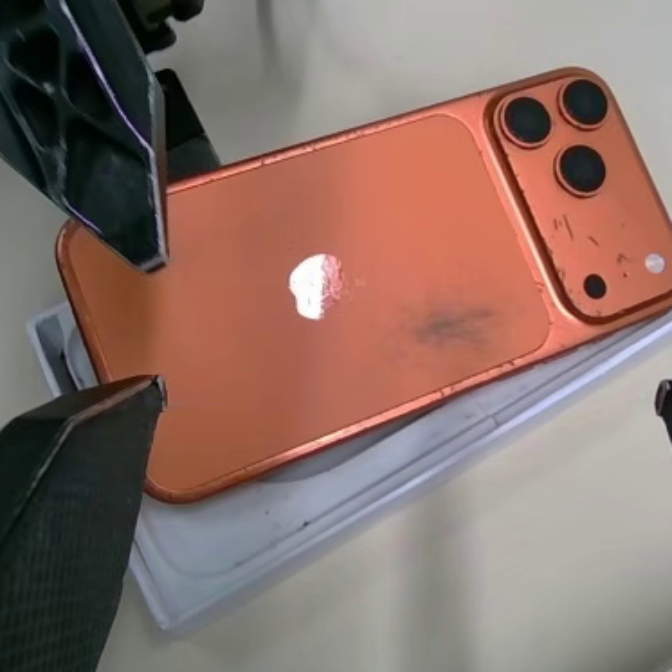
- estimated width of the phone located at (x=368, y=272): 8 cm
- est. length of the phone located at (x=368, y=272): 16 cm
- the phone located at (x=368, y=272) depth (from camera): 18 cm
